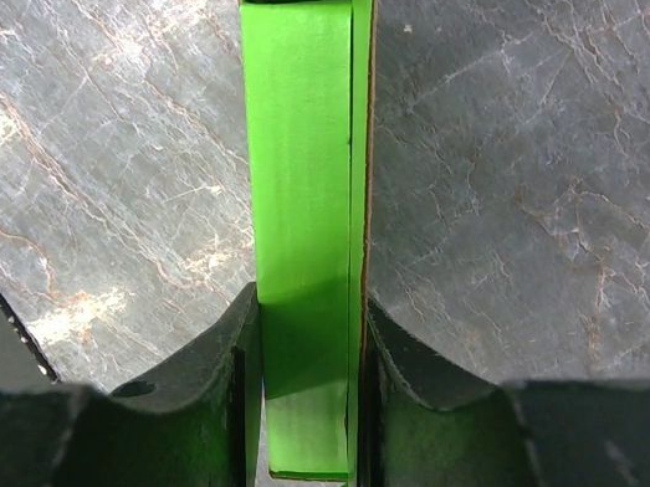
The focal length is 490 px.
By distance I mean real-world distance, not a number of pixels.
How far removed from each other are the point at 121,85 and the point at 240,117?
5.0 cm

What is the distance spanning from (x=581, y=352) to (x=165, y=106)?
19.9cm

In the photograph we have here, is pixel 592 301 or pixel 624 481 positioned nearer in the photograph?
pixel 624 481

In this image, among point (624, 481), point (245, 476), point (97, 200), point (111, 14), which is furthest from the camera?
point (97, 200)

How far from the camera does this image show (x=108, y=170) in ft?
0.661

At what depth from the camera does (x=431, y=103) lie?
0.179 meters

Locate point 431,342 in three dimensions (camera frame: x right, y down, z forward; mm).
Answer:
(46, 43, 213)

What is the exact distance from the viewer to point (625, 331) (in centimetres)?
20.2

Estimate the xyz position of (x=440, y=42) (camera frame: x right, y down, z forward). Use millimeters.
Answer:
(41, -71, 172)

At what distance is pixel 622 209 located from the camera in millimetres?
186

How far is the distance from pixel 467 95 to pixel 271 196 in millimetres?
103

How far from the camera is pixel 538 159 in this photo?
0.598 feet

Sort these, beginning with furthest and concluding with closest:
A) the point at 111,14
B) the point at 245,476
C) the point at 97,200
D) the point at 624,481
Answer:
the point at 97,200 → the point at 111,14 → the point at 245,476 → the point at 624,481

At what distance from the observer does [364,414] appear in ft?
0.321

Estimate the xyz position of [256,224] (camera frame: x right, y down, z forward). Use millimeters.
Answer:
(-16, -4, 112)

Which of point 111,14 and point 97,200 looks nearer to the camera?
point 111,14

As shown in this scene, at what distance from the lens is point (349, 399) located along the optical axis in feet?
0.406

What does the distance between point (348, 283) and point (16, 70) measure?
0.558 ft

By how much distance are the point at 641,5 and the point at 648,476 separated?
0.182m

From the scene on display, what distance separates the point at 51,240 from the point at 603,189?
232 millimetres

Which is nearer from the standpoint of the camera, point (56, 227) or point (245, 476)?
point (245, 476)

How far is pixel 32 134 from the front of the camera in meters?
0.199

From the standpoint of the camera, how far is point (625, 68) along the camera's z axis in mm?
169
